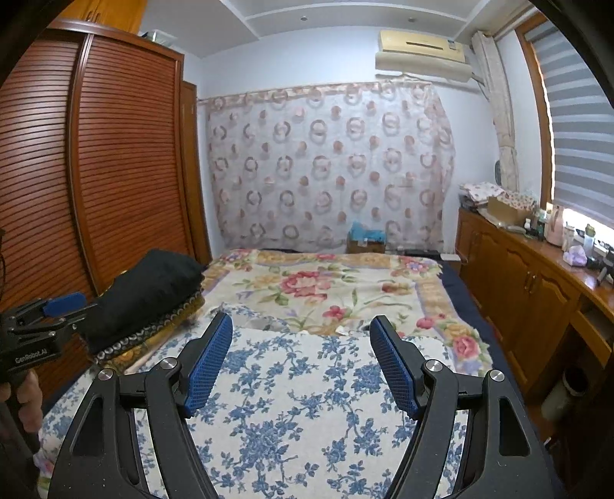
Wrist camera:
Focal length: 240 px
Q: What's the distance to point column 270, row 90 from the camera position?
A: The camera is 173.9 centimetres from point column 270, row 90.
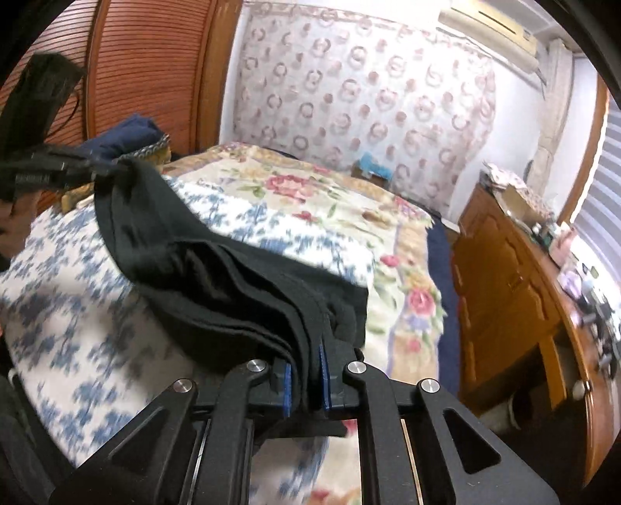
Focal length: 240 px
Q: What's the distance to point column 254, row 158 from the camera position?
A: The camera is 131.6 centimetres from point column 254, row 158.
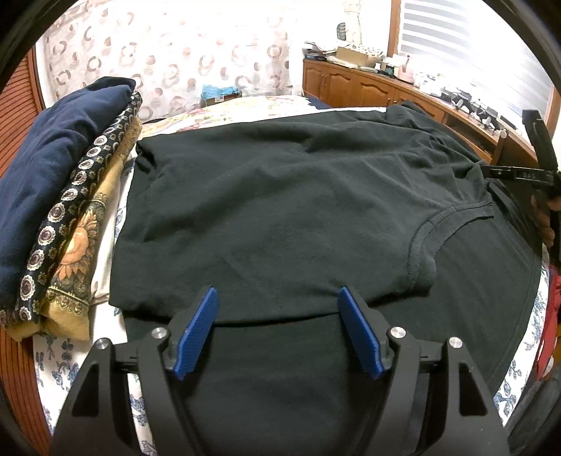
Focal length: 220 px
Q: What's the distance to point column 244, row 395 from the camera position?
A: The camera is 8.4 centimetres from point column 244, row 395.
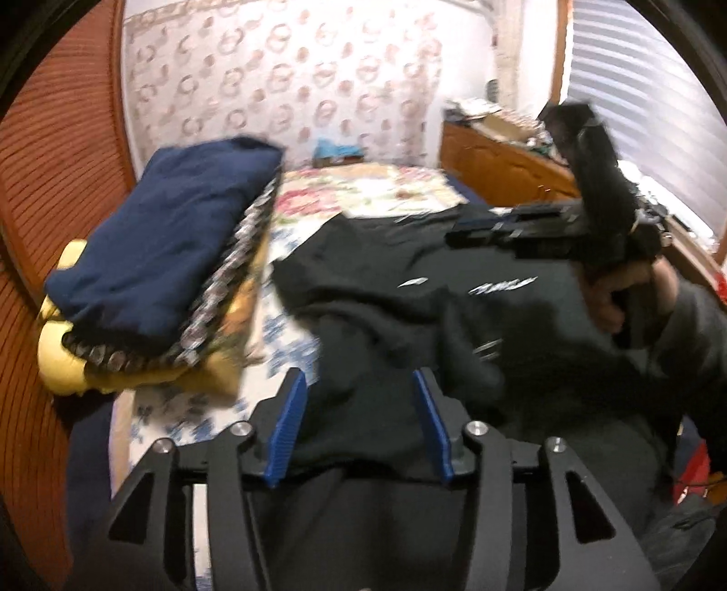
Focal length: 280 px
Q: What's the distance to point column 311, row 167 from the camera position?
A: The camera is 187.8 centimetres from point column 311, row 167.
